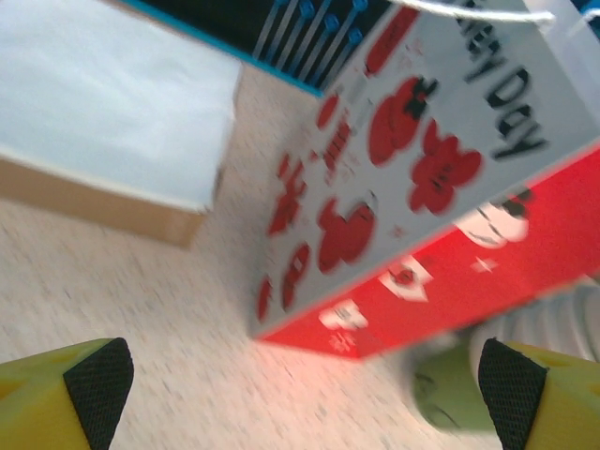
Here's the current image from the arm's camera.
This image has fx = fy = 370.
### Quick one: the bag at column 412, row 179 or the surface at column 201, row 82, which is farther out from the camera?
the surface at column 201, row 82

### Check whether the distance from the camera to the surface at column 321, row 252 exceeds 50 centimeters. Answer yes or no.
no

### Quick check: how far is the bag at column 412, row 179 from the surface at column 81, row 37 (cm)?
about 30.6 centimeters

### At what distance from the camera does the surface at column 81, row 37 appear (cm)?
about 30.8 centimeters

